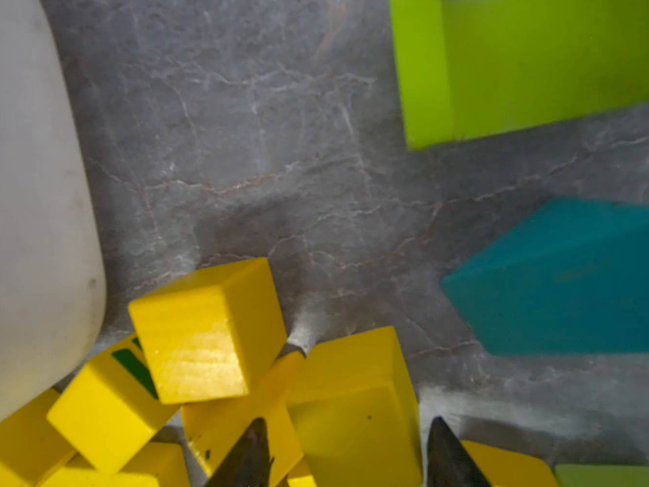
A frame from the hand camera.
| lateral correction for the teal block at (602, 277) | right 2.0 in |
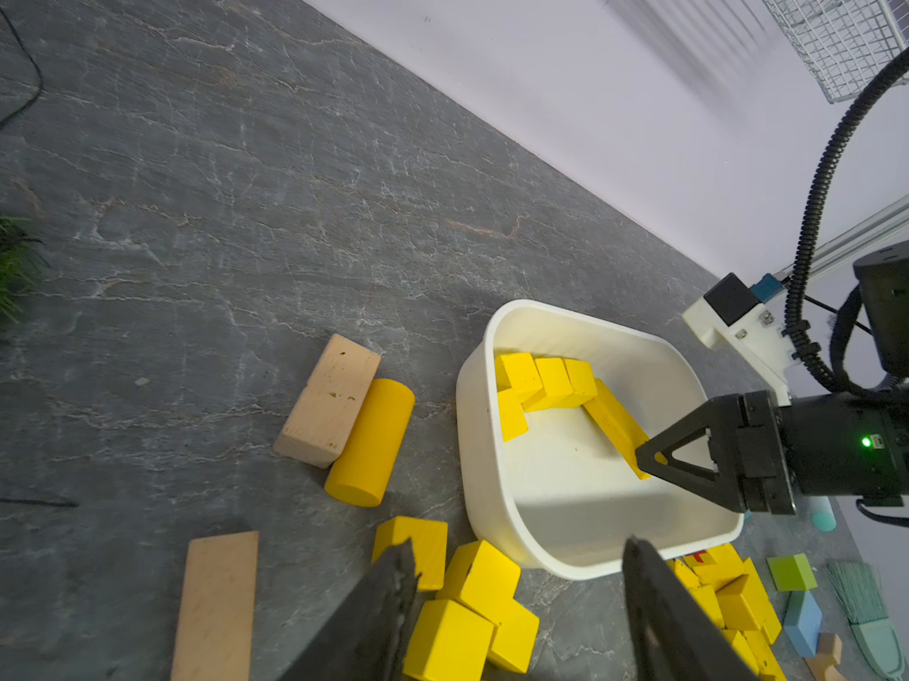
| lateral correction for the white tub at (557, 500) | right 1.4 in |
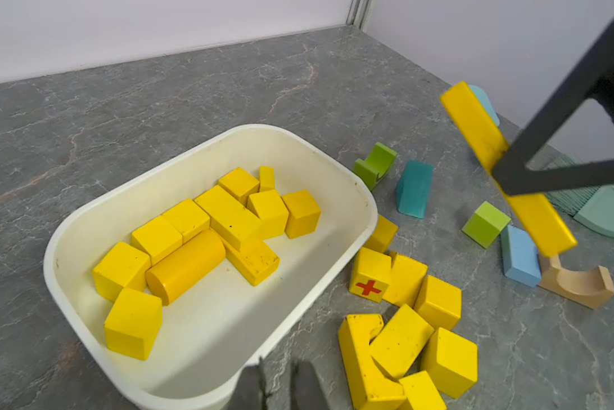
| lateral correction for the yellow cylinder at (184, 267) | left 2.6 in |
